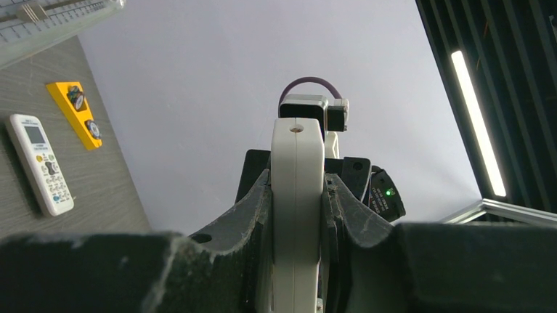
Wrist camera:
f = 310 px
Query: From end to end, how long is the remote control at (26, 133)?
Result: 130 mm.
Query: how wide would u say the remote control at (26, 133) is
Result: 38 mm.
